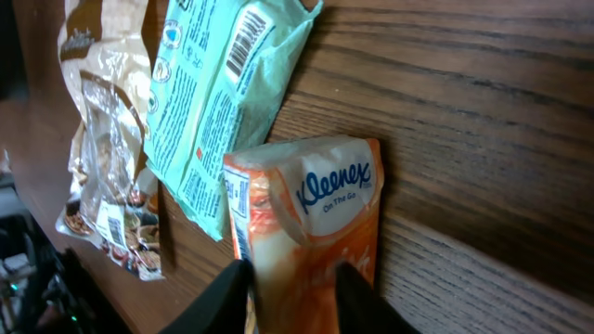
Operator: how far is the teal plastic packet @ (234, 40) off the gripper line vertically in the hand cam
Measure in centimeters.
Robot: up 6.7 cm
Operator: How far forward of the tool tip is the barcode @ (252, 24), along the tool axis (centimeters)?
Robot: 5.3 cm
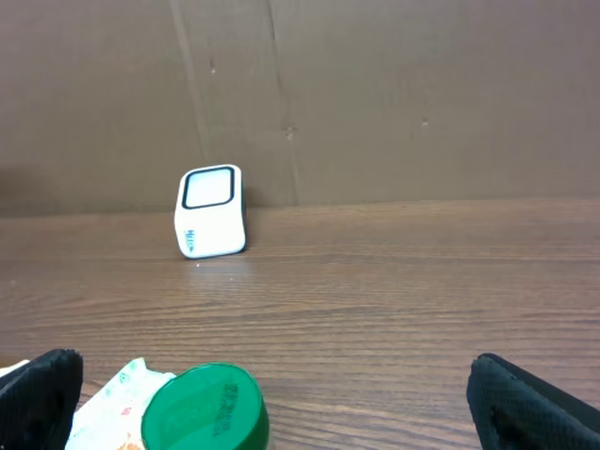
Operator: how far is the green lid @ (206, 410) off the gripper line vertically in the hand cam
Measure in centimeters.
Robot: down 10.8 cm
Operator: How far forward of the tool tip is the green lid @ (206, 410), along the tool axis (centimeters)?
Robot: 8.1 cm
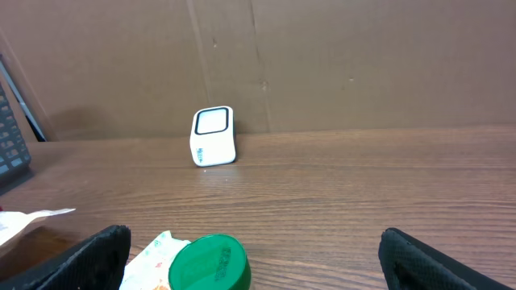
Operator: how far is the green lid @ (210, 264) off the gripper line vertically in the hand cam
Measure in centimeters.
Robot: down 10.8 cm
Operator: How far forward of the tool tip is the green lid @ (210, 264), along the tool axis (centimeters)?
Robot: 8.1 cm
